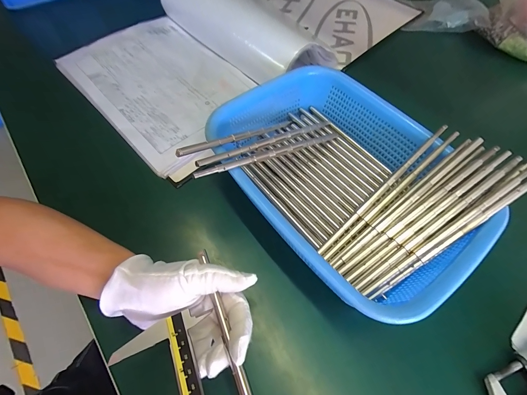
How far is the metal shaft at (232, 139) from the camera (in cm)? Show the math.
Endpoints: (175, 153), (291, 122)
Physical span ≈ 13.9 cm
Span in the image = sqrt((291 - 175)^2 + (153 - 122)^2) = 120 px
Focal length ≈ 270 px
Distance from the camera = focal length * physical span / span in the image = 270 * 13.9 / 120 = 31.3 cm
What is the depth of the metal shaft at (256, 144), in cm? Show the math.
Endpoints: (197, 164), (328, 121)
Physical span ≈ 16.1 cm
Span in the image = sqrt((328 - 197)^2 + (164 - 121)^2) = 138 px
Distance from the camera = focal length * physical span / span in the image = 270 * 16.1 / 138 = 31.5 cm
